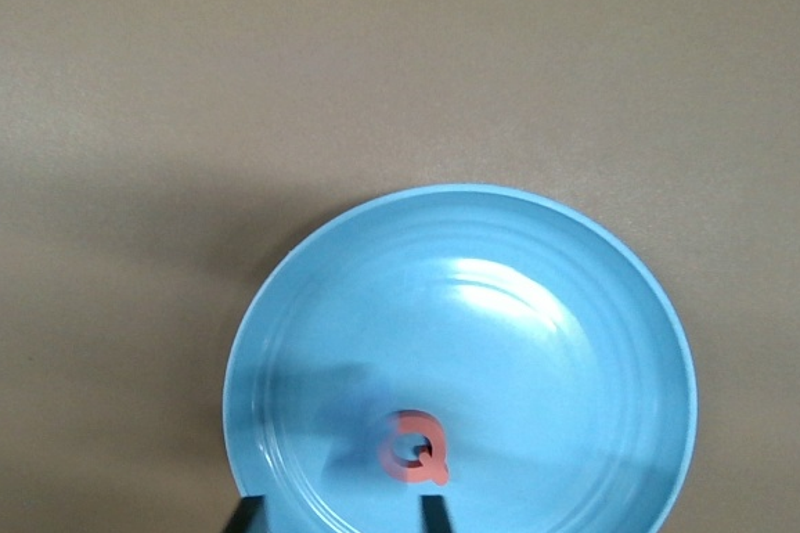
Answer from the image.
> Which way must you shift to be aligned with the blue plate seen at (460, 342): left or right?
right
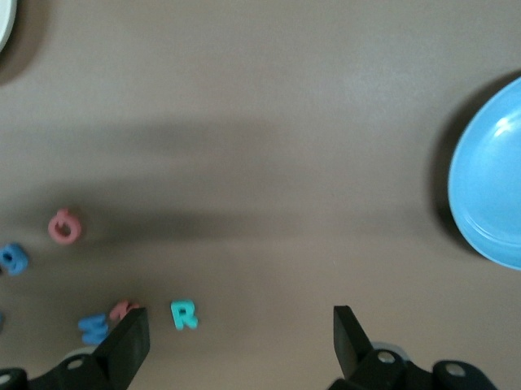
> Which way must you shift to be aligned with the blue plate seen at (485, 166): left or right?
right
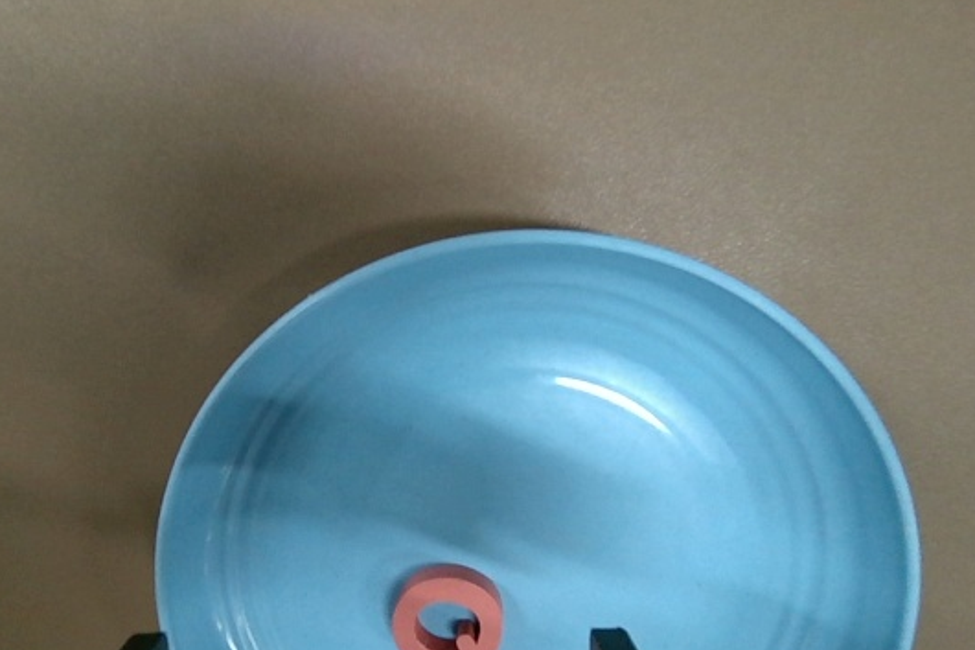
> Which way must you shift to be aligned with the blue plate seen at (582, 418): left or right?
right
